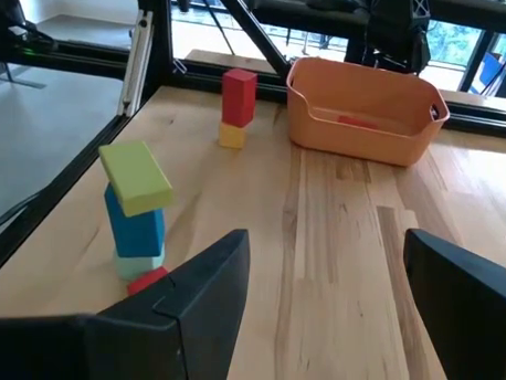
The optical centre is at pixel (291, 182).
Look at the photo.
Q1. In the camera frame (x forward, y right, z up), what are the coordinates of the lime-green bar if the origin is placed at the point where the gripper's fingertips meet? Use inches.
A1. 4.5, -4.3, 0.8

